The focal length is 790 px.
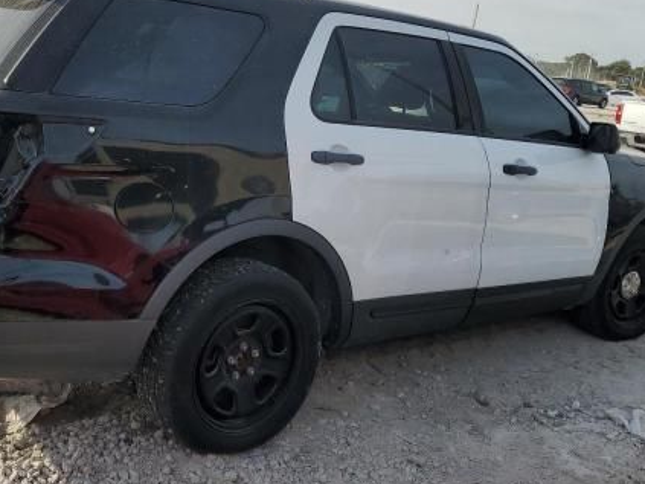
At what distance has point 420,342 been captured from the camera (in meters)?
4.66

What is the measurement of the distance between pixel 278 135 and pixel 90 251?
86 centimetres

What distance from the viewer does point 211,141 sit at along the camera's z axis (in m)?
2.81

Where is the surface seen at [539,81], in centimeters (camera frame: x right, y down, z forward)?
(116, -86, 431)

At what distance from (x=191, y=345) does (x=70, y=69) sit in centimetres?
107

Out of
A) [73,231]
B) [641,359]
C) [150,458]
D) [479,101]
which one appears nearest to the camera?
[73,231]

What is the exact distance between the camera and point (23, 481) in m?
2.85

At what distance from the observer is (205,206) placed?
2823 millimetres

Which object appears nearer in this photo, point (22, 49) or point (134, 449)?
point (22, 49)

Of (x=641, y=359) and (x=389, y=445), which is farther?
(x=641, y=359)

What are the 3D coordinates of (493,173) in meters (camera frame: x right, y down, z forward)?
(0.82, -0.33, 3.87)

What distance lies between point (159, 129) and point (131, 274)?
508 mm

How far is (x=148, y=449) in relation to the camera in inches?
124

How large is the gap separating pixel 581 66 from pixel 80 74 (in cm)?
5983

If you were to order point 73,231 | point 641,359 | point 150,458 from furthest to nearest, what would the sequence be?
point 641,359 > point 150,458 > point 73,231

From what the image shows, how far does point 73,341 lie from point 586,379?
2982 millimetres

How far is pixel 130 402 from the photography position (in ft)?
11.3

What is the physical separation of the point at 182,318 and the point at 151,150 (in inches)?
24.7

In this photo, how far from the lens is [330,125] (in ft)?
10.6

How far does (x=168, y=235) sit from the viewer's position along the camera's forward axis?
2.74 m

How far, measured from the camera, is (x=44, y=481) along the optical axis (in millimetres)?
2872

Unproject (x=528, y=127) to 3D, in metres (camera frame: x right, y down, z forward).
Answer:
(1.07, -0.60, 4.20)
